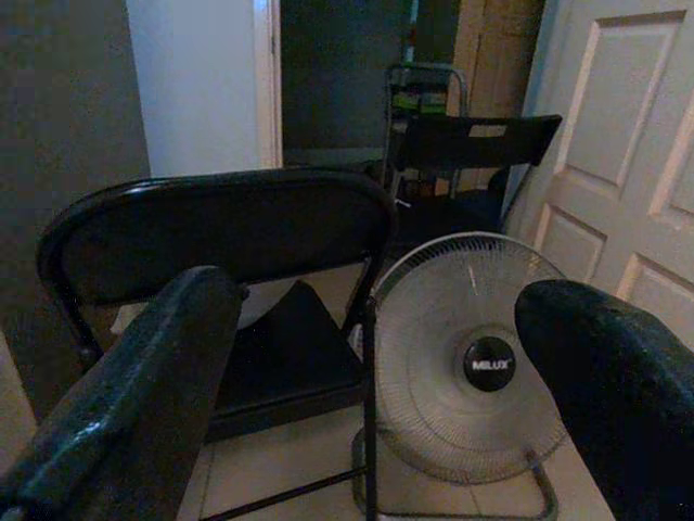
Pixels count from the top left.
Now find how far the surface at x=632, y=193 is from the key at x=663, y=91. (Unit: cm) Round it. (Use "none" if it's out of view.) none
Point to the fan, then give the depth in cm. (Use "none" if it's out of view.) x=477, y=364, 71cm
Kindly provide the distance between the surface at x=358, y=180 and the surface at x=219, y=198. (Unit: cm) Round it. 15cm
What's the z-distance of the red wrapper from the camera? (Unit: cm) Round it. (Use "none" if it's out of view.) none
